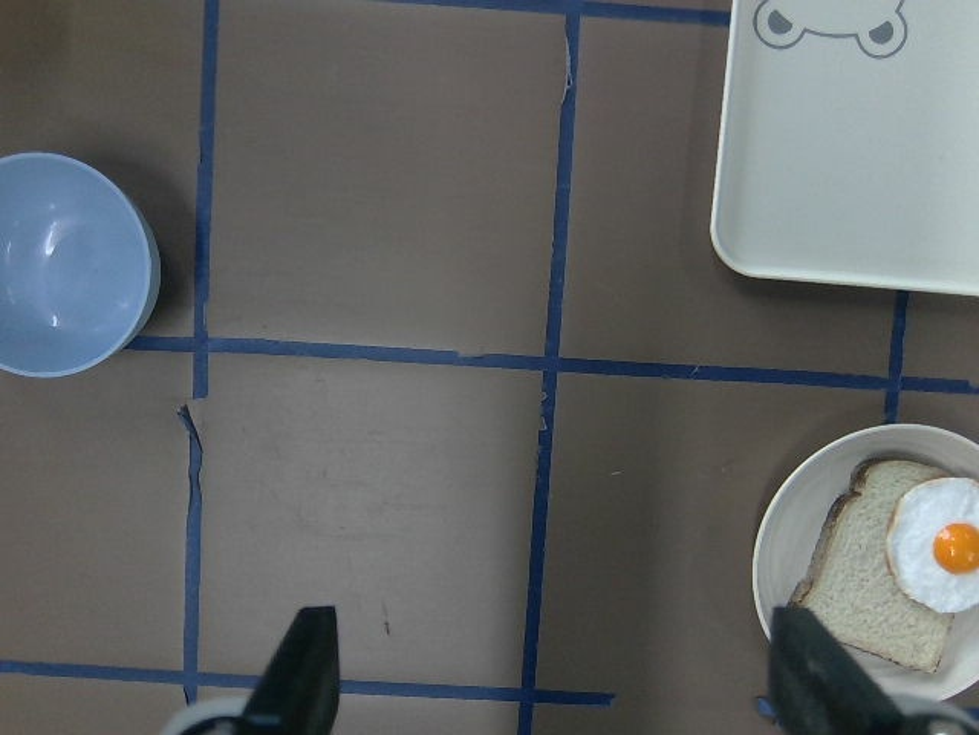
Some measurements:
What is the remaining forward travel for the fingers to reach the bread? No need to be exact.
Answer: 31 cm
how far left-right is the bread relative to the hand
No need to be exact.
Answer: 23 cm right
